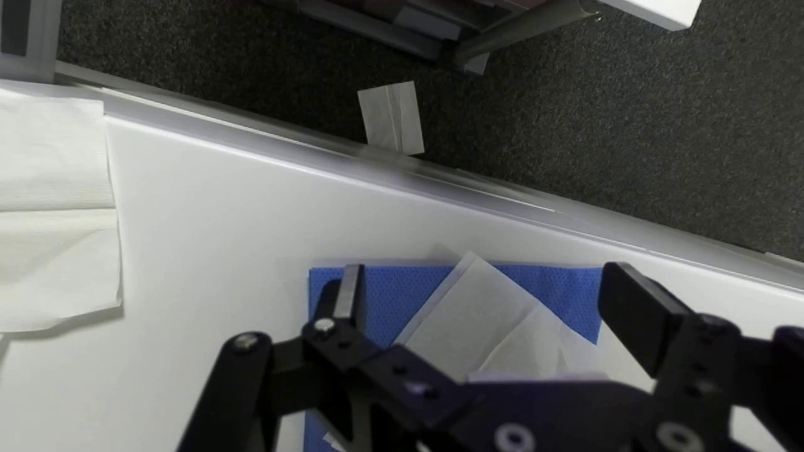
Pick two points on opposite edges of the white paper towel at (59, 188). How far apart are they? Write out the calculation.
Actual span: about 15.3 cm
Edge pixels: (59, 98), (59, 322)
Span in pixels = 322 - 98 = 224 px
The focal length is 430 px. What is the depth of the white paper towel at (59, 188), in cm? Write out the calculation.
Depth = focal length * actual span / span in pixels = 430 * 15.3 / 224 = 29.4 cm
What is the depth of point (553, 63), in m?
1.231
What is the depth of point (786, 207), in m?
1.477
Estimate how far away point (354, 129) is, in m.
1.182
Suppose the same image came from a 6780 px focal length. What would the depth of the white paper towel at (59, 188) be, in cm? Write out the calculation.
Depth = focal length * actual span / span in pixels = 6780 * 15.3 / 224 = 463.1 cm
